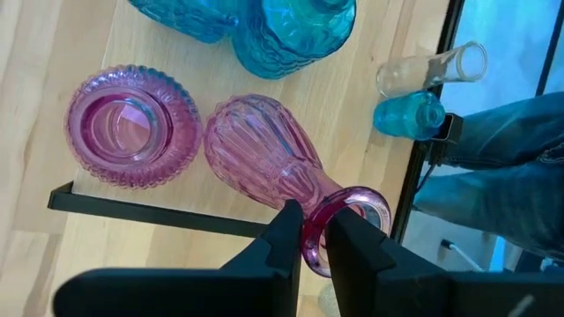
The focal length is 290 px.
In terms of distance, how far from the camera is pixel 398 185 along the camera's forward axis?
0.495 m

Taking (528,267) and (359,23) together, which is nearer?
(359,23)

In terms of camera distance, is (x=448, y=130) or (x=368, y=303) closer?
(x=368, y=303)

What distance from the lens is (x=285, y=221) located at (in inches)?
3.27

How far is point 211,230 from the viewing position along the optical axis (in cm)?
20.7

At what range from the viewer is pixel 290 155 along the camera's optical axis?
5.70 inches

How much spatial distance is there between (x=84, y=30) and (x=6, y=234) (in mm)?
241

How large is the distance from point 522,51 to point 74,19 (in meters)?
2.348

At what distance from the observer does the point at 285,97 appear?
40.3 centimetres

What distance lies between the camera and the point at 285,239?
0.072m

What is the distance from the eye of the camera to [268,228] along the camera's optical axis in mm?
79

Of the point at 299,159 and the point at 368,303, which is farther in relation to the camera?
the point at 299,159

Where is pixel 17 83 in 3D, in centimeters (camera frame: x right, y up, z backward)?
(-28.3, 8.3, -29.9)

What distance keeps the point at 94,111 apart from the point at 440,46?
0.549 meters

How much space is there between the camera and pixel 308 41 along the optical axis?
0.163 meters

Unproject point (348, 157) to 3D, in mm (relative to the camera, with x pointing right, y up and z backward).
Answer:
(101, 7, -450)

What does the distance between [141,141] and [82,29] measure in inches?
11.80
